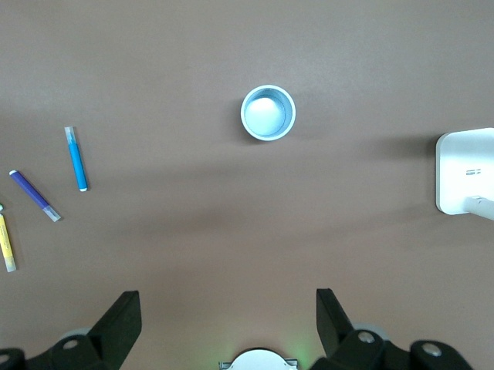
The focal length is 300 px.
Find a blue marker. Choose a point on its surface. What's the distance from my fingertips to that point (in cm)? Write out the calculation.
Where the fingertips would meet: at (229, 294), depth: about 16.4 cm
Blue marker: at (69, 130), depth: about 59.3 cm
Ahead = object depth - fingertip depth = 59.3 - 16.4 = 42.9 cm
Right of the fingertips: about -34.7 cm
Down from the fingertips: about -17.1 cm
Straight-line distance = sqrt(ahead^2 + right^2 + down^2) = sqrt(42.9^2 + (-34.7)^2 + (-17.1)^2) = 57.8 cm
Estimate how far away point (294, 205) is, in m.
0.62
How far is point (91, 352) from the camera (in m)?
0.10
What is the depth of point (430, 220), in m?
0.63
